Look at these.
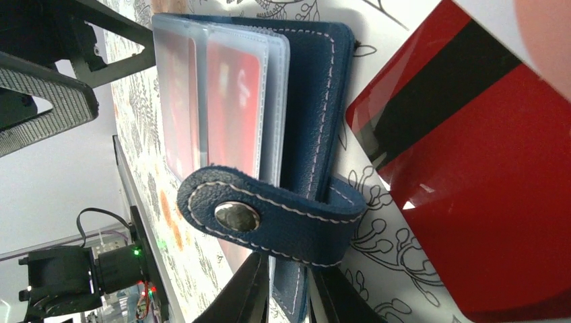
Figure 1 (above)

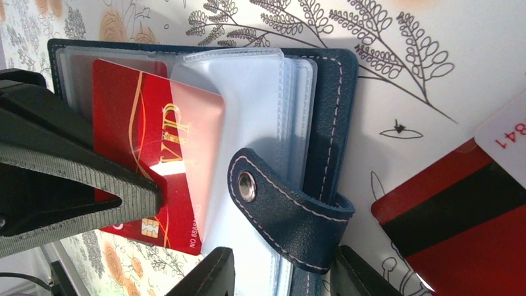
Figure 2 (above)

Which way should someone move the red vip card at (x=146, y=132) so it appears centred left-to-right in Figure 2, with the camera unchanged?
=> right
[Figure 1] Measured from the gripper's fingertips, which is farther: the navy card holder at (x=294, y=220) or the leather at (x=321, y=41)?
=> the leather
